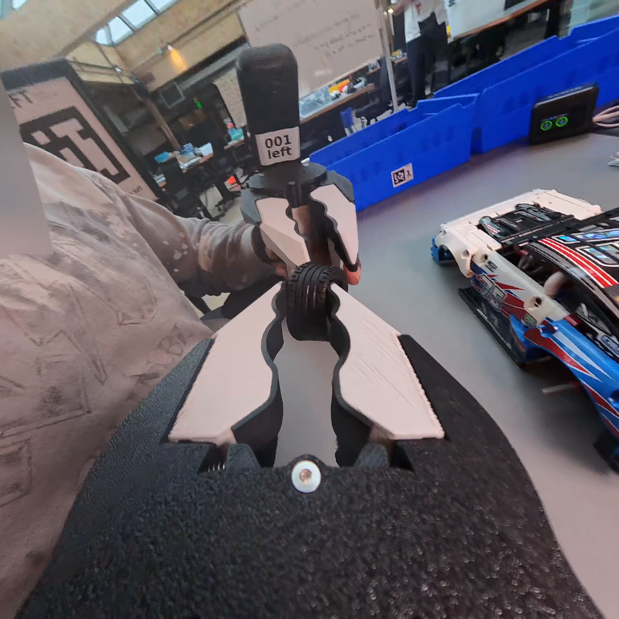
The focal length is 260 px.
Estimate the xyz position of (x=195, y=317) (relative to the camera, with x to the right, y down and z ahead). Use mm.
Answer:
(-153, 10, 347)

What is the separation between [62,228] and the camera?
0.230 metres

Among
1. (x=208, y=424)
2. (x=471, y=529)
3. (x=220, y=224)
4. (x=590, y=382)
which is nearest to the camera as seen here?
(x=471, y=529)

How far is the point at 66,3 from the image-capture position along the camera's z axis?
3.713 meters

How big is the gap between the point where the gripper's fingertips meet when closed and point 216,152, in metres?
4.916

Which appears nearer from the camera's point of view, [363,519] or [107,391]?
[363,519]

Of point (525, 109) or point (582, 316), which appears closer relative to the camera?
point (582, 316)

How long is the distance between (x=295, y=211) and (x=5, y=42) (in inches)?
273.88

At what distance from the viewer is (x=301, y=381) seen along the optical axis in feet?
0.865

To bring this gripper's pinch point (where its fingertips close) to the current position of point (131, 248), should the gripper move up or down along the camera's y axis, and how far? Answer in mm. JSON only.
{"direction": "up", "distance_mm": 54}

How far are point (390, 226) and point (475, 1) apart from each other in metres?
4.549

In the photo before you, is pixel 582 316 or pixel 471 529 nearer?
pixel 471 529

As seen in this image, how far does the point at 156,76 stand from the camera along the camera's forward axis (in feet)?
16.288

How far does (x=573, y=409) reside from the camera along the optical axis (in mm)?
163

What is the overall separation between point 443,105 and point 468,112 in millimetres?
109

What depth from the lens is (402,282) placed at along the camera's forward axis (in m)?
0.315

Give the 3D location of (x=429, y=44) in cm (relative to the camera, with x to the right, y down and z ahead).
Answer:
(123.3, -273.0, 267.4)

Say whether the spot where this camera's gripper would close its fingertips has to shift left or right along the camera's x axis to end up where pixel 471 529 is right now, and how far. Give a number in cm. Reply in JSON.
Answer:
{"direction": "right", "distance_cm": 2.8}

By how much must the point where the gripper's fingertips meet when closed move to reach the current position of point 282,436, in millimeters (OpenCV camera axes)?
(-23, 125, 74)

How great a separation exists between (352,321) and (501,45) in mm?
4271

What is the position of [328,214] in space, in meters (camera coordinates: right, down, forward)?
(0.014, -0.068, 0.186)

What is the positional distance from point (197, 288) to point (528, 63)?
2.740 ft

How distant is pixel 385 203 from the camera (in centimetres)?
50.3

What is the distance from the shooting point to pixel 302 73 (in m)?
1.957

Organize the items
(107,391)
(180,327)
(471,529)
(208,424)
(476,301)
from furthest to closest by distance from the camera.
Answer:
(180,327), (476,301), (107,391), (208,424), (471,529)

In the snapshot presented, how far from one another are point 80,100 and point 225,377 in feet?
2.703

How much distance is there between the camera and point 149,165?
442.4 cm
